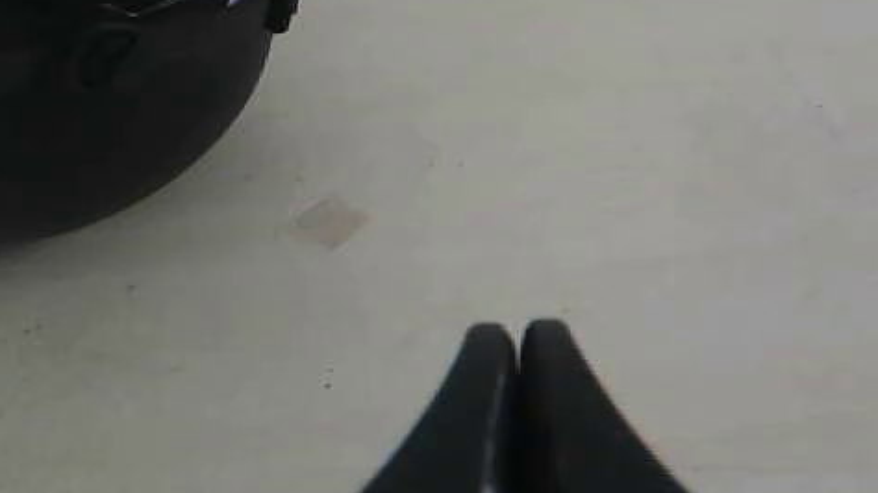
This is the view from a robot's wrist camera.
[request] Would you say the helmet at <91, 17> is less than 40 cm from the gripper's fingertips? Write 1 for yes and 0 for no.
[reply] 1
